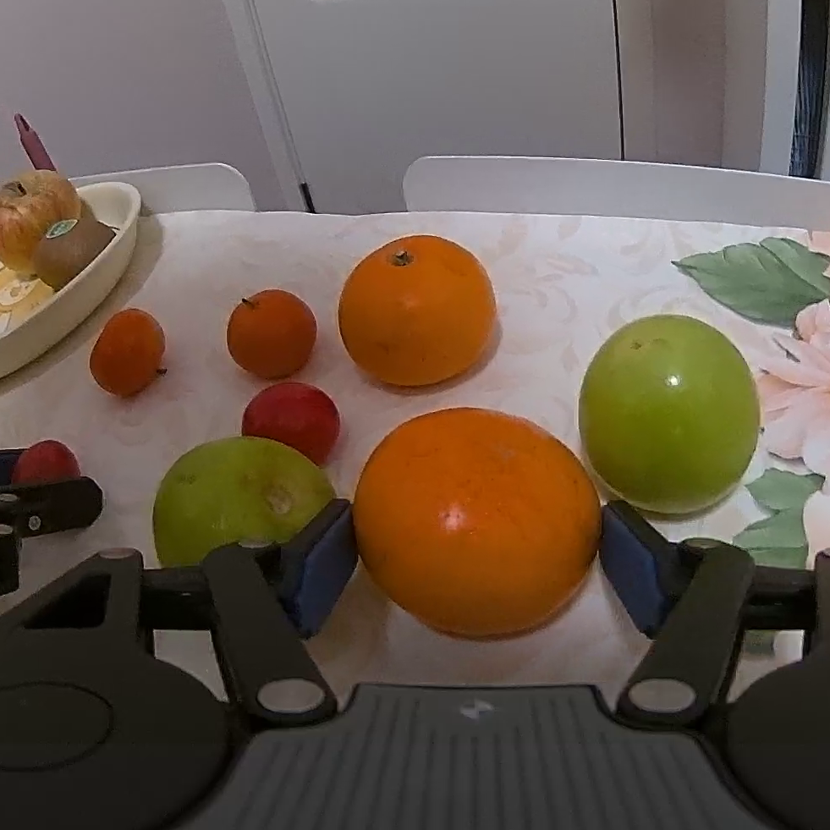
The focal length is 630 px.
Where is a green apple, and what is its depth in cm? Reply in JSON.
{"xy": [669, 414], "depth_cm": 15.3}
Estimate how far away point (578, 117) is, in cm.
112.9
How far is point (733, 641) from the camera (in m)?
0.07
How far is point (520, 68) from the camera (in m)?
1.09
